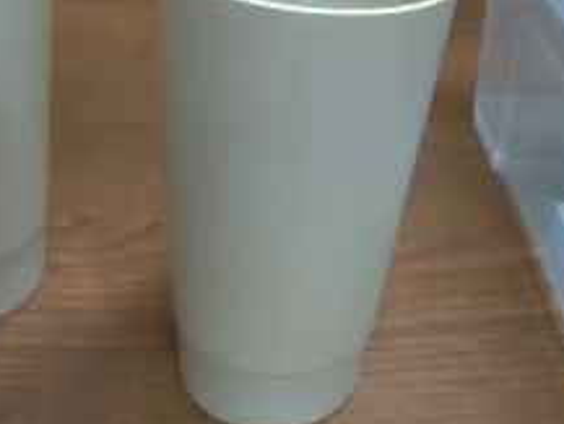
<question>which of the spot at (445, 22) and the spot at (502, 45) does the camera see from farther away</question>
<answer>spot at (502, 45)</answer>
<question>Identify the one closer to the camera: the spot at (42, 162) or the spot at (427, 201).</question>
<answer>spot at (42, 162)</answer>
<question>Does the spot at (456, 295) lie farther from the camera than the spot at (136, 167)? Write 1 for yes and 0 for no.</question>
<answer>0</answer>
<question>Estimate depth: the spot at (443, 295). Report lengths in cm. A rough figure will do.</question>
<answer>38</answer>
